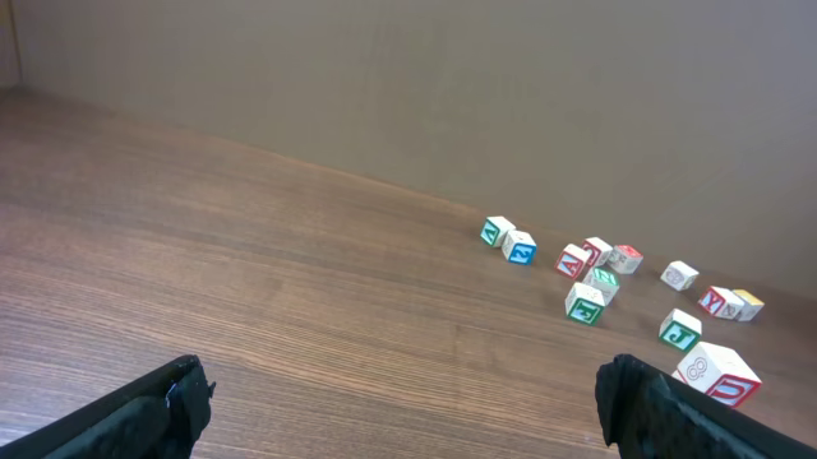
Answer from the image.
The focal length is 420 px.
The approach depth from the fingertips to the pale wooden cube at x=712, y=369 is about 14.5cm.
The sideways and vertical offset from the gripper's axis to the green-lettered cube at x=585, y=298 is 18.5cm to the right and 18.7cm down.
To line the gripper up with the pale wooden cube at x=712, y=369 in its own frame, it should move 21.2cm to the right and 14.2cm down.
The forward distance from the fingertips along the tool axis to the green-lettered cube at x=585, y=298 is 29.2cm.
